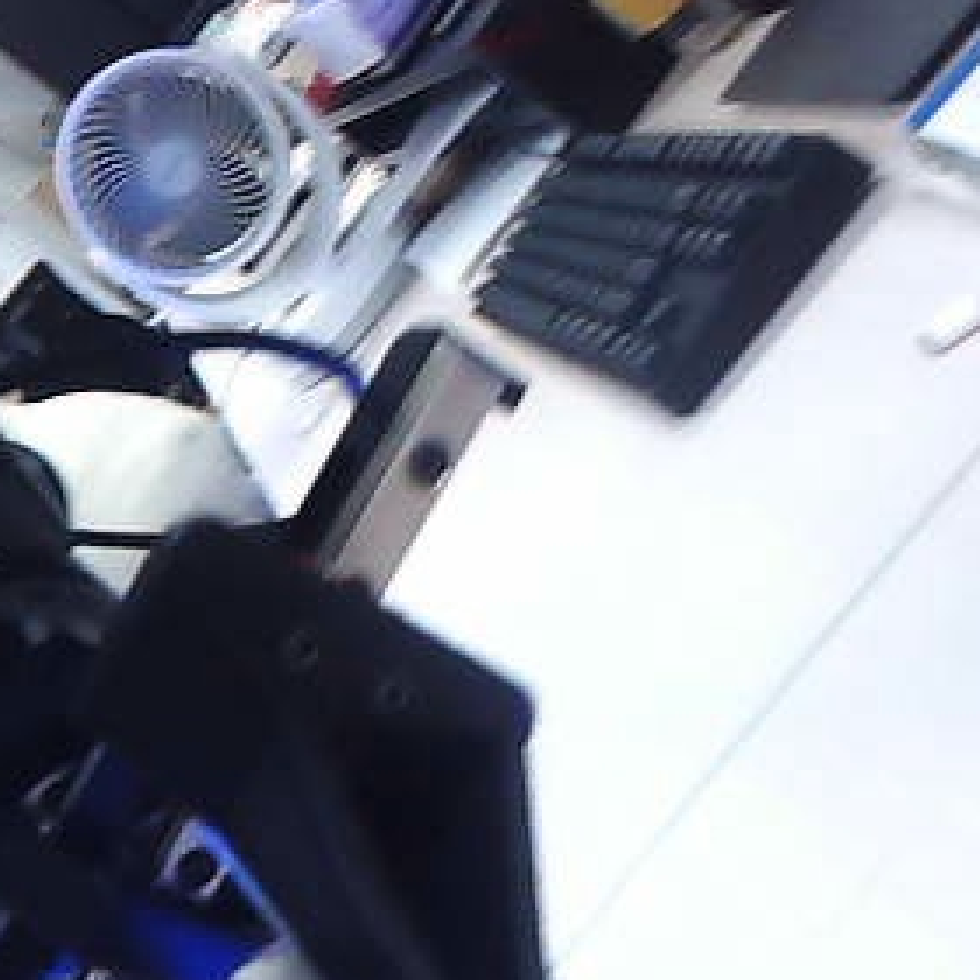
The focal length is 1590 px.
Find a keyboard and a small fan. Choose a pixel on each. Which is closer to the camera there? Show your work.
Keyboard: at (656, 250), depth ≈ 78.3 cm
Small fan: at (197, 176), depth ≈ 139.0 cm
Compare the depths: 78.3 < 139.0
Closer to the camera: keyboard
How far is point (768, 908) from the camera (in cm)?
46.3
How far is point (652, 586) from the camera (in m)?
0.644
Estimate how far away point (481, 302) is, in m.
1.009
